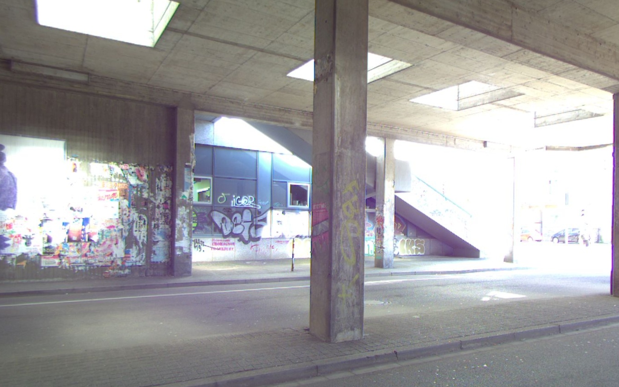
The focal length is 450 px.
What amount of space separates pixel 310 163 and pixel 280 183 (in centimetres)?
1248

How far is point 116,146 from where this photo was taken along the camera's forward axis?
12.0 meters

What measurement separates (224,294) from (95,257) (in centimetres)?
434

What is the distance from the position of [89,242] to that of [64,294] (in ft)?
8.03

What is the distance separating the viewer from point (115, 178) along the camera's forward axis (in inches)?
468

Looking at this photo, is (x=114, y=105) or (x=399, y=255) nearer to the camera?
(x=114, y=105)

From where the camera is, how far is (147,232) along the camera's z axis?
12218 mm

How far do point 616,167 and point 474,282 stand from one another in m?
4.12

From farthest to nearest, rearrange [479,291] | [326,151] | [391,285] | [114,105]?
1. [114,105]
2. [391,285]
3. [479,291]
4. [326,151]

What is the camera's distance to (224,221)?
1687cm

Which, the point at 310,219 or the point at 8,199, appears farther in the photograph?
the point at 8,199

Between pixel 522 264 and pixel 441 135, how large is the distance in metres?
6.09

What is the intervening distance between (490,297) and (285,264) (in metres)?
7.52

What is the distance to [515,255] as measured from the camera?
19257 mm

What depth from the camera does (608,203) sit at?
9233mm

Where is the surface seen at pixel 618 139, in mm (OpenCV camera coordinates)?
(6272, -1050, 8946)

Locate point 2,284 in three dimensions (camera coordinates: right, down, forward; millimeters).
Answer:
(-6613, 1899, 9987)

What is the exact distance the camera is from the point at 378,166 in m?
16.0

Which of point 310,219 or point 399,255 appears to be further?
point 399,255

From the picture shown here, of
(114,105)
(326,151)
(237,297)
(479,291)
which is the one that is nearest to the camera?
(326,151)

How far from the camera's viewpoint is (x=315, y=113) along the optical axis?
552 centimetres

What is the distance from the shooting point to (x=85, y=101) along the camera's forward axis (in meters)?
11.7

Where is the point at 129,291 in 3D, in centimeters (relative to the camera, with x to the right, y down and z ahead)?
(-384, 202, 974)
